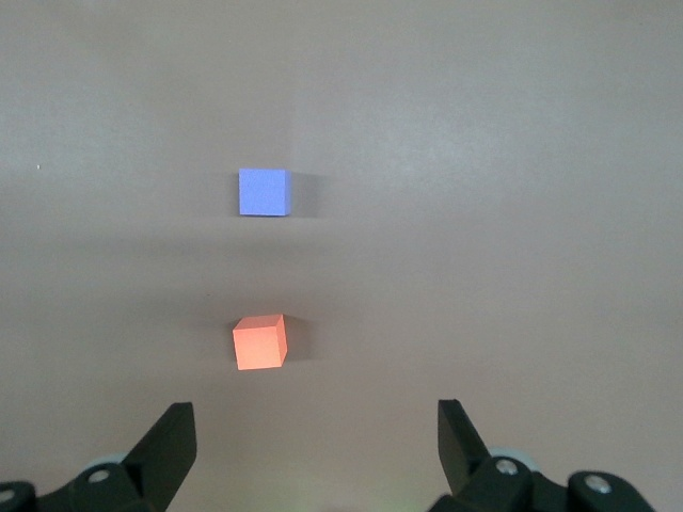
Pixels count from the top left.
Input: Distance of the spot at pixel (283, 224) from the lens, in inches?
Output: approximately 24 in
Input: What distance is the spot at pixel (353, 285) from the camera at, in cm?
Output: approximately 62 cm
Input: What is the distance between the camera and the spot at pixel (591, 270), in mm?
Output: approximately 613 mm
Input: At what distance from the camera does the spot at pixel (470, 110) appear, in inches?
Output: approximately 23 in
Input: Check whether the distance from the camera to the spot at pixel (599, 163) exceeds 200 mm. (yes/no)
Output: yes
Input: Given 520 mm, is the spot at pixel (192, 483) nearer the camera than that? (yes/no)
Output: no
